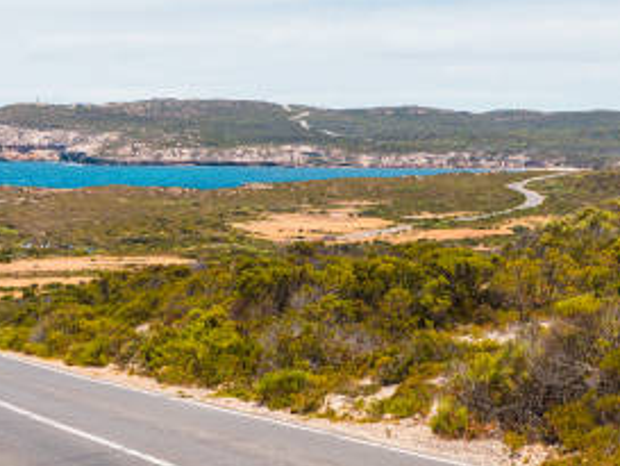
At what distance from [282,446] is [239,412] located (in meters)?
3.54

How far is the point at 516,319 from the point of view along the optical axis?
1935 centimetres

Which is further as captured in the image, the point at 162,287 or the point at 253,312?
the point at 162,287

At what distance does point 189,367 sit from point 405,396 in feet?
22.9

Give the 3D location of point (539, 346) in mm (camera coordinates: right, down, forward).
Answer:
(3090, 1567, 13213)

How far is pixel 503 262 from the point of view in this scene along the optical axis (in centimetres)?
2273

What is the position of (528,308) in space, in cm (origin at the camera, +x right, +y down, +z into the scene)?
(451, 160, 2031)

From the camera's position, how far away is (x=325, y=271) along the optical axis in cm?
2498

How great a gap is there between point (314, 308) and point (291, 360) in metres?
2.73

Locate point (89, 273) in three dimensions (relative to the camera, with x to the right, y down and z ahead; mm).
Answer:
(-18813, 3505, 77084)

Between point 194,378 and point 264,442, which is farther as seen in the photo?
point 194,378

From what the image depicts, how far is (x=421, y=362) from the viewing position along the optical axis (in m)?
16.4

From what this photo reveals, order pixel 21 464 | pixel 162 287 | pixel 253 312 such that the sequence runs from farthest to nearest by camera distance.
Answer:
pixel 162 287, pixel 253 312, pixel 21 464

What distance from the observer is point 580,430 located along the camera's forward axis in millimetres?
11799

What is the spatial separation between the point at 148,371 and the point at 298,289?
4434mm

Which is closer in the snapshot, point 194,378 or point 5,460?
point 5,460

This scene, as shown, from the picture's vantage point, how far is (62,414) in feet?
49.0

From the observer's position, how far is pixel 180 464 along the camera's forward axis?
426 inches

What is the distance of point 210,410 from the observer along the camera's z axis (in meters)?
15.8

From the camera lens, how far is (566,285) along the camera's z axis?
68.2ft

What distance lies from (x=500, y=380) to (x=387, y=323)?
5.91 metres

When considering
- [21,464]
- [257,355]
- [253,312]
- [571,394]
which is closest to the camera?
[21,464]

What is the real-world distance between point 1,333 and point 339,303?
24.1m
